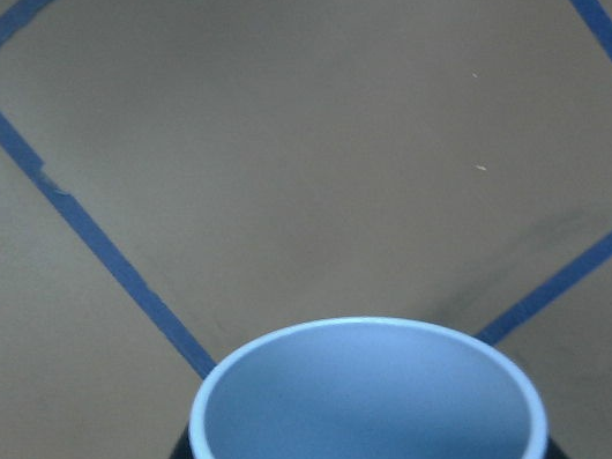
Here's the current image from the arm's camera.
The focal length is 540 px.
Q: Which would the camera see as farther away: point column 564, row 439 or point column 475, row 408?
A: I'd go with point column 564, row 439.
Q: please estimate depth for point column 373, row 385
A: Approximately 0.153 m.
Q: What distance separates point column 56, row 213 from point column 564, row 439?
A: Close to 0.264 m.
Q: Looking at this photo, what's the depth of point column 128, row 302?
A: 0.252 m.
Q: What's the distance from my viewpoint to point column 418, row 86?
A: That's 0.238 m.
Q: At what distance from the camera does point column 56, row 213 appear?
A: Roughly 0.247 m.
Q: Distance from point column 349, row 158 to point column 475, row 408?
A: Looks like 0.130 m.
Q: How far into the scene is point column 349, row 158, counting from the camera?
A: 0.243 m from the camera.
